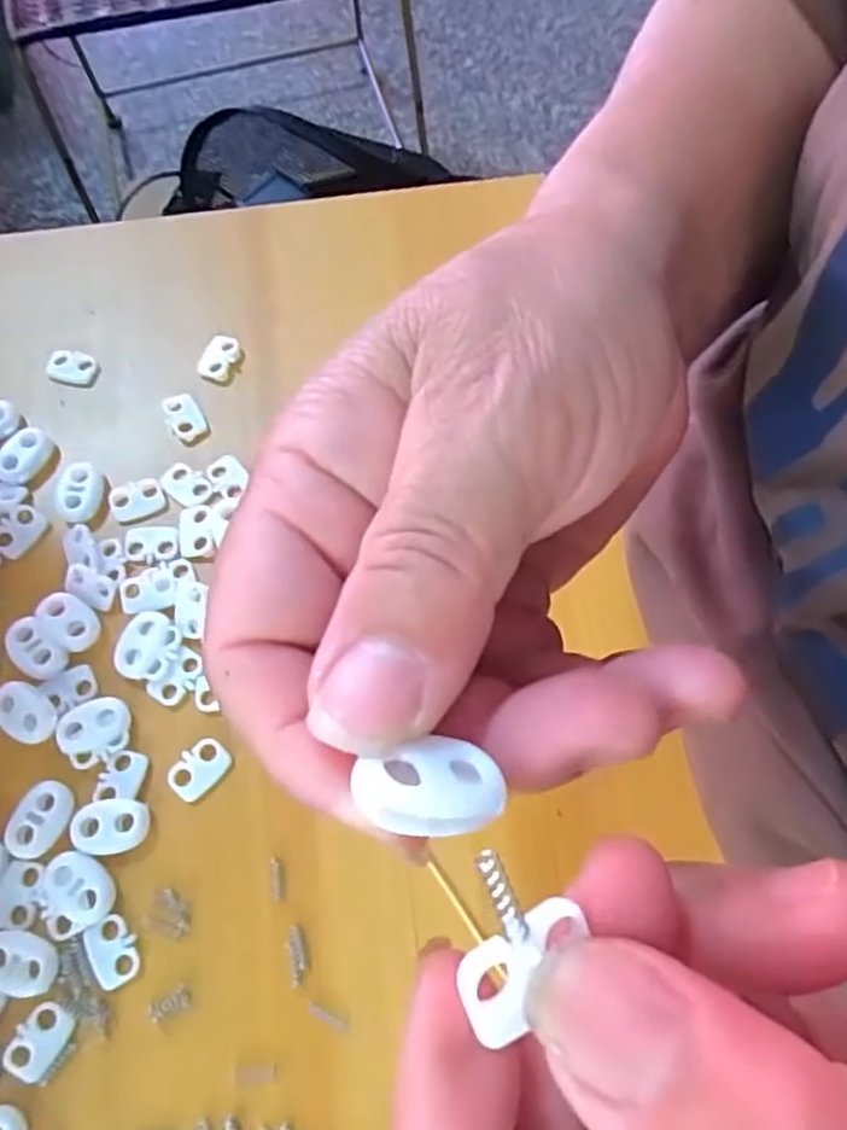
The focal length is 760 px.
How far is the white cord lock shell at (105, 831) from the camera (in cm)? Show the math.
Edges: (69, 826), (150, 826)
Actual size ≈ 2.4 cm
Apparent size = 150 − 69 = 81 px
Distance from the camera = focal length × actual size / apparent size = 760 × 2.4 / 81 = 22.5 cm
